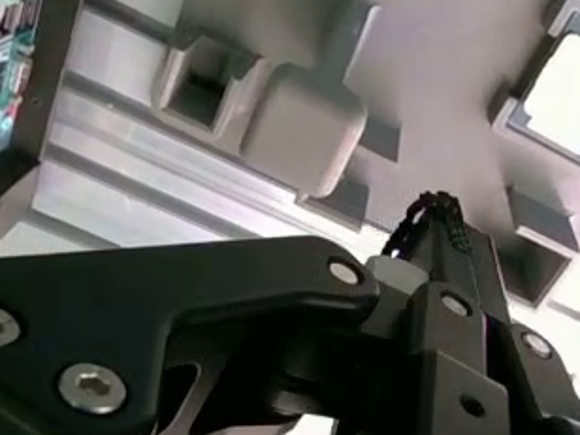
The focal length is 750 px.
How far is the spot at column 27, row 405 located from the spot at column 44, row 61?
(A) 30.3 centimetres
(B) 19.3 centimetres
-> (A) 30.3 centimetres
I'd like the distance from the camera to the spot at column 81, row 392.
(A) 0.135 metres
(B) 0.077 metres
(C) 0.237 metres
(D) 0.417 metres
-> (B) 0.077 metres
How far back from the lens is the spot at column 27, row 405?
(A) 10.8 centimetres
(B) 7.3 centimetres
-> (B) 7.3 centimetres
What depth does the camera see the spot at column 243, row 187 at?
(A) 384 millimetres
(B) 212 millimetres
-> (A) 384 millimetres
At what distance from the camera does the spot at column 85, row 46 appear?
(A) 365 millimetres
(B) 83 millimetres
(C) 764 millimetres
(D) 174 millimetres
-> (A) 365 millimetres
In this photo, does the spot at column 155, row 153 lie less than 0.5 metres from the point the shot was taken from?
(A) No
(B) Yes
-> (B) Yes
